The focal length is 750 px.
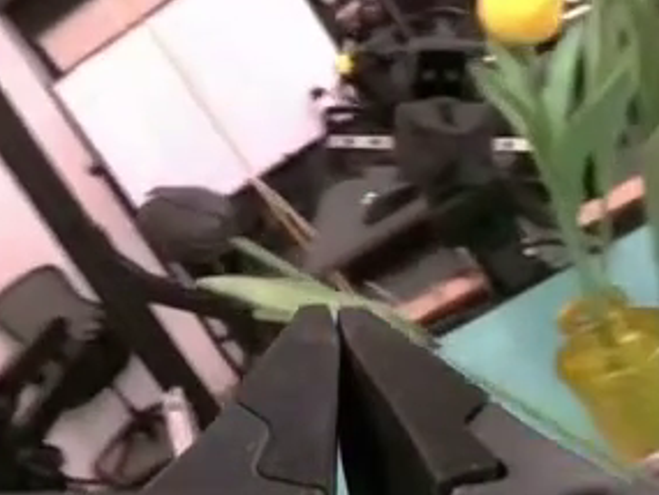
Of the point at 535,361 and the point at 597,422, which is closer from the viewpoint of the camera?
the point at 597,422

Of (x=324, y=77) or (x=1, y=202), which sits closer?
(x=324, y=77)

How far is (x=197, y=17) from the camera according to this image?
3254 millimetres

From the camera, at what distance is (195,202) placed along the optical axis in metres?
0.348

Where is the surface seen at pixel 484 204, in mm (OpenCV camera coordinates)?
(143, -41, 713)

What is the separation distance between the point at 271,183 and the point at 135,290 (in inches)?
109.29

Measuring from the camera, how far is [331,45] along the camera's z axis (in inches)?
128.51

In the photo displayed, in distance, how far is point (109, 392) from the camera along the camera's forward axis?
3893mm

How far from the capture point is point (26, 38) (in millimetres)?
3785

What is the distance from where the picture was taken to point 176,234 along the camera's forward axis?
0.344m

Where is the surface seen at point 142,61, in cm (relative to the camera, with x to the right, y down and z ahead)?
(-85.1, -84.3, 330.6)

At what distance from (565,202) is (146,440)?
150.20 inches

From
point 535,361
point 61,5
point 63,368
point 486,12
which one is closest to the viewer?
point 486,12

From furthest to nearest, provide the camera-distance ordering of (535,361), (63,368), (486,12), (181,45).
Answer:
(181,45), (63,368), (535,361), (486,12)

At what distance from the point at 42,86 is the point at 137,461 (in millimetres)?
1980

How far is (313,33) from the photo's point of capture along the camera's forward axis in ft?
10.659

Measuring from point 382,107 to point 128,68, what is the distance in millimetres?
2936

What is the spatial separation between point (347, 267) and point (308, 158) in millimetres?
2451

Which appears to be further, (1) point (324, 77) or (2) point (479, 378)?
(1) point (324, 77)

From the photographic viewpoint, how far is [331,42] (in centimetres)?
326.1

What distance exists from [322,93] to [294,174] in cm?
42.5

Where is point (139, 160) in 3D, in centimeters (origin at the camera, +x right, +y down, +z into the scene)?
(-88.7, -40.5, 343.0)

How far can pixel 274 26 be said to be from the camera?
10.649 ft
